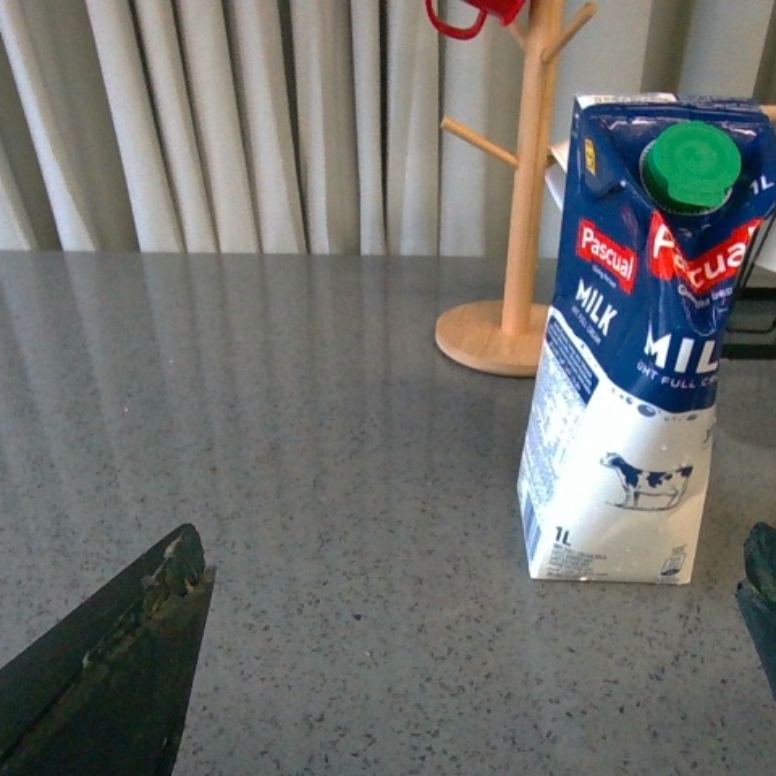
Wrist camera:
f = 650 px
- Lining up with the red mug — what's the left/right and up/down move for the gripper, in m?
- Right by 0.031 meters and up by 0.066 meters.
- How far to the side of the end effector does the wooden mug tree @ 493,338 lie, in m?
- Right by 0.061 meters.
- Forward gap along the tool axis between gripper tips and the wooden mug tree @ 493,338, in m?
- 0.385 meters.
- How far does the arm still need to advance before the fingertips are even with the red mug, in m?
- 0.411 meters.
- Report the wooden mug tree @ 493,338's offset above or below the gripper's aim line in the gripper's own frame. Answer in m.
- Down by 0.144 meters.
